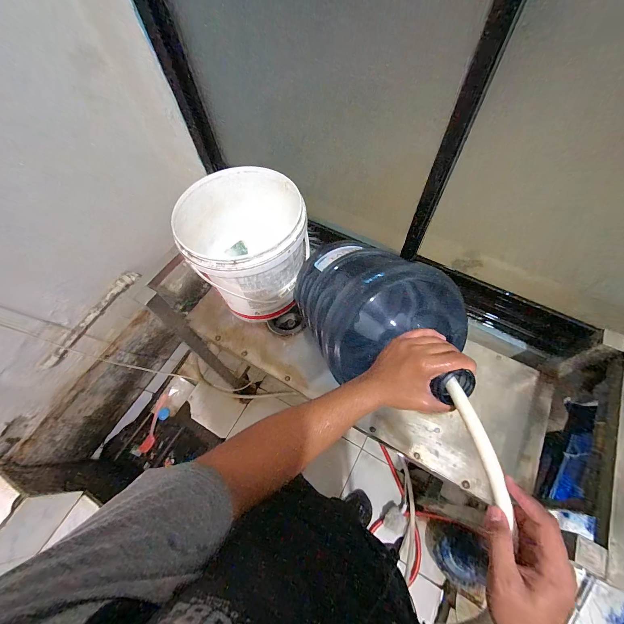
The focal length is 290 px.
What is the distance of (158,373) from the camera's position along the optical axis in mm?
1402

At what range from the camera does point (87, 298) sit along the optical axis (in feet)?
3.26

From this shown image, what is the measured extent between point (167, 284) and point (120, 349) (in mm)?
319

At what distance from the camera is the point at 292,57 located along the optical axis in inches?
24.11

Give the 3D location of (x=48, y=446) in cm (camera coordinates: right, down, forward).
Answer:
(-93.6, 47.8, 102.2)

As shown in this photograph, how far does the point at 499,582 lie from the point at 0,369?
1.24 m

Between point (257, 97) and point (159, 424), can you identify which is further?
point (159, 424)

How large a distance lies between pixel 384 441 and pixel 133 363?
107.2 cm

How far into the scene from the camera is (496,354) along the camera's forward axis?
0.78 m

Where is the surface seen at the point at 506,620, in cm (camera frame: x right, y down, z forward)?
(18.0, 28.5, 26.6)

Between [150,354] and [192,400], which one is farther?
[192,400]

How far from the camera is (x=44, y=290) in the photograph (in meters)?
0.89

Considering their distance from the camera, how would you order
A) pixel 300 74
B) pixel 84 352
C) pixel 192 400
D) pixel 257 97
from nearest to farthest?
pixel 300 74
pixel 257 97
pixel 84 352
pixel 192 400

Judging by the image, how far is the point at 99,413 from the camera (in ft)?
3.82

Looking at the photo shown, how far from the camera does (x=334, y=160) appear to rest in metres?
0.72

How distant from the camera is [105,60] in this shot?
2.893 feet

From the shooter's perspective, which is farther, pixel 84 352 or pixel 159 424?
pixel 159 424

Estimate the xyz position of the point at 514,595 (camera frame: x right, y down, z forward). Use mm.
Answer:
(188, 264, 268)

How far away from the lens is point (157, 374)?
1405 millimetres

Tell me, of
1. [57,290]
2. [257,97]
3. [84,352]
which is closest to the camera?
[257,97]

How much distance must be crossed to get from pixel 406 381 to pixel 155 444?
160.5 centimetres

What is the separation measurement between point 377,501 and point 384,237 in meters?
1.10

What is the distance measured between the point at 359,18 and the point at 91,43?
32.58 inches
